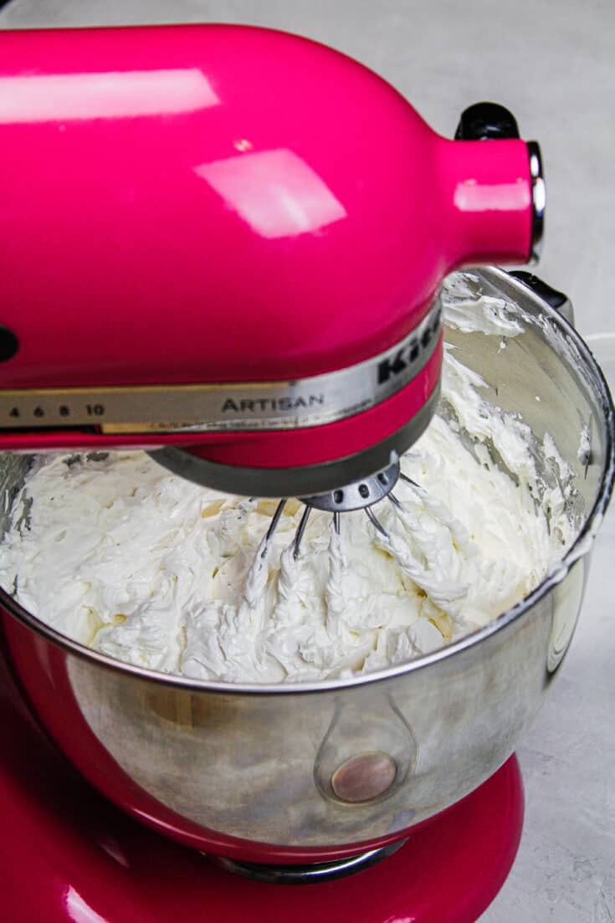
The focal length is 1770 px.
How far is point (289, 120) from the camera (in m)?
0.54
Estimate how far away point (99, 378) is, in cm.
56.1
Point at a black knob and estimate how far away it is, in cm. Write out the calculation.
Position in the image: (486, 123)
Edges: (457, 125), (515, 121)
Span in the image = √((515 − 457)² + (125 − 121)²) = 58 px
Actual span ≈ 2.3 cm
Distance = focal length × actual span ÷ span in the image = 1770 × 2.3 ÷ 58 = 70.2 cm
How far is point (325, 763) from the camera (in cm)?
66.9
